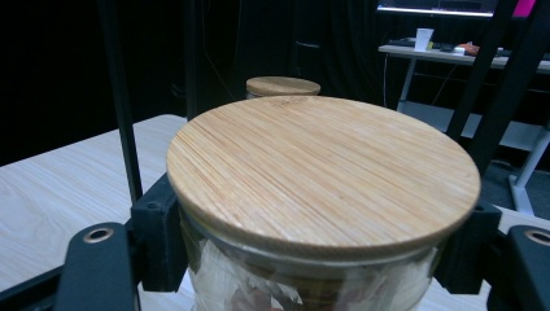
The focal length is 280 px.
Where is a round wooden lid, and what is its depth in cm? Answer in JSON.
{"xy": [315, 178], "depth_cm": 6.3}
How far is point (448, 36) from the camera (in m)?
1.699
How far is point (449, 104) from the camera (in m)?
1.782
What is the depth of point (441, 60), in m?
1.337
